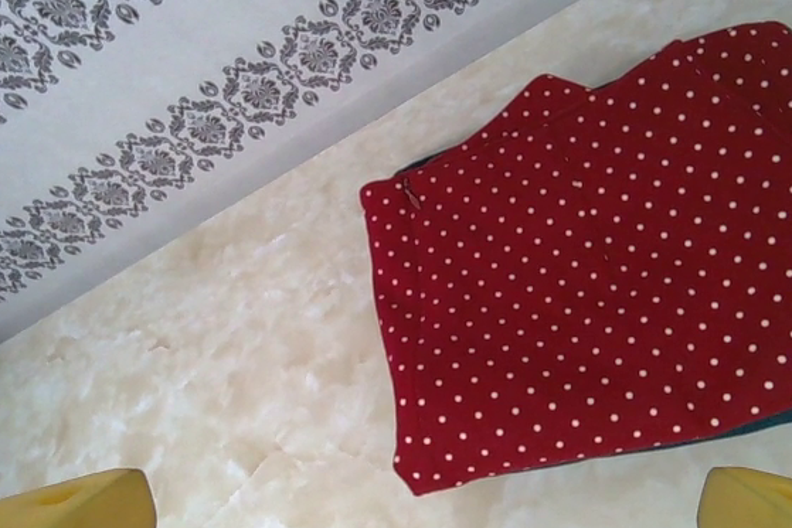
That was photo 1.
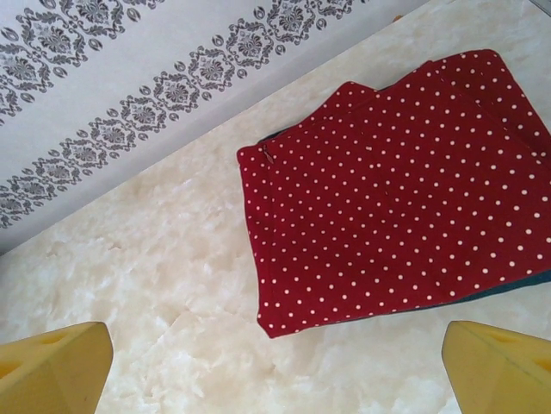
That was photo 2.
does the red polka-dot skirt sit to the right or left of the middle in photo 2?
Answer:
Right
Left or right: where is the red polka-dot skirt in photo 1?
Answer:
Right
